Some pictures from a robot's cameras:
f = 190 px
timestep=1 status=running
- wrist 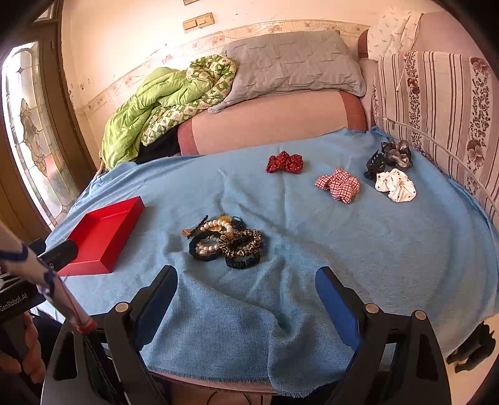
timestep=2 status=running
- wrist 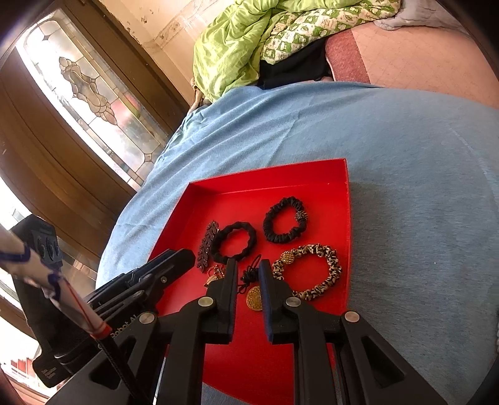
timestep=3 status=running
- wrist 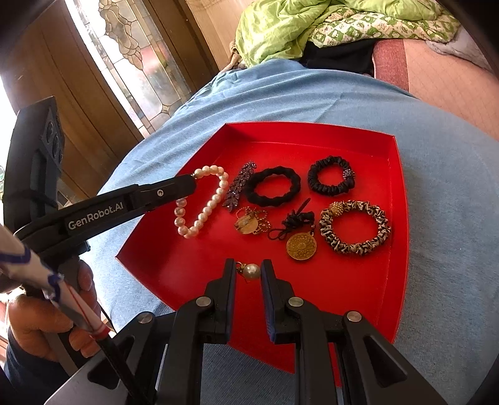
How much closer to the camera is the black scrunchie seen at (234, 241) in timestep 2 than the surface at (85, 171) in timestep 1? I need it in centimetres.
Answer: 78.8
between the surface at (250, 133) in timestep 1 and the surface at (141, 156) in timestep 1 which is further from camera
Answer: surface at (141, 156) in timestep 1
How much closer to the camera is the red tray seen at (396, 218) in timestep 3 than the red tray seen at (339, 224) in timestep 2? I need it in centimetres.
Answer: 5.1
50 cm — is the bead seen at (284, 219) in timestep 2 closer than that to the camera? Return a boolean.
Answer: true
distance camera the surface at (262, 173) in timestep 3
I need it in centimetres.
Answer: 20.8
